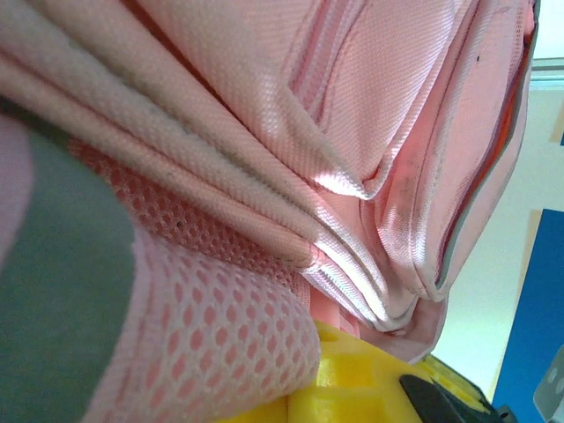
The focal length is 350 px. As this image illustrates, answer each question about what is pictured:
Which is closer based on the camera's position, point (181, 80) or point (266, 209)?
point (181, 80)

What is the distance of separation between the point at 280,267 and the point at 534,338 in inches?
25.72

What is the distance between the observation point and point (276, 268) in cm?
9.8

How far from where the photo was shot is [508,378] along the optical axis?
57.7cm

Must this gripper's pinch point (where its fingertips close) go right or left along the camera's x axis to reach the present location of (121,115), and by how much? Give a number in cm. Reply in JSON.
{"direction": "left", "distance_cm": 2.7}

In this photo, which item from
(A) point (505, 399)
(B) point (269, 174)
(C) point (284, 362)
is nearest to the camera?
(C) point (284, 362)

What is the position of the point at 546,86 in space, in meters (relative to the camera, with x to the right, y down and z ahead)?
(0.462, -0.217, 0.599)

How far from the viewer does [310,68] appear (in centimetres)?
9.0

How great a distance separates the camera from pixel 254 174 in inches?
3.06

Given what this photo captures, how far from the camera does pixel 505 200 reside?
2.022 ft

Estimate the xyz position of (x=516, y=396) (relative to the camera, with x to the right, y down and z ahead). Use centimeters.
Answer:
(38.8, 30.6, 56.8)

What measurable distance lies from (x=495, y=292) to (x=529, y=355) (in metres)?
0.108

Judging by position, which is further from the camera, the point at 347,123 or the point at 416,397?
the point at 347,123

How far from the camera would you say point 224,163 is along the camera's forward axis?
0.071 m

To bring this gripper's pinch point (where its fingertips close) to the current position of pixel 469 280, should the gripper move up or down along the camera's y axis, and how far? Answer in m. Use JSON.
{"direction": "down", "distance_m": 0.093}

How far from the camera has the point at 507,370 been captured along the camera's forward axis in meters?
0.579

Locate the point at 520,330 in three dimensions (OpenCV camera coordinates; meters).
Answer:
(0.400, 0.202, 0.577)

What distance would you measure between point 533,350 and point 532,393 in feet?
0.222

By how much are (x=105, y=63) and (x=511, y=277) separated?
2.303ft

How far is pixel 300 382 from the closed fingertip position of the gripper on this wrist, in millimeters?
35

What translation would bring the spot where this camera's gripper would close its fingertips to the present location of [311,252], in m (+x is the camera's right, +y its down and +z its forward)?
(0.007, -0.023, 0.007)

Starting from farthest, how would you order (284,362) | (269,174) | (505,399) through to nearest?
(505,399)
(269,174)
(284,362)

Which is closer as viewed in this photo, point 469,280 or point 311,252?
point 311,252

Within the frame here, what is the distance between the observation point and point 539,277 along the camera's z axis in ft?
1.879

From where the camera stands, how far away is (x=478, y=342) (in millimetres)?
608

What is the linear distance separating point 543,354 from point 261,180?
0.684 meters

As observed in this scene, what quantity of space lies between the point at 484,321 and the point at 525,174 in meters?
0.268
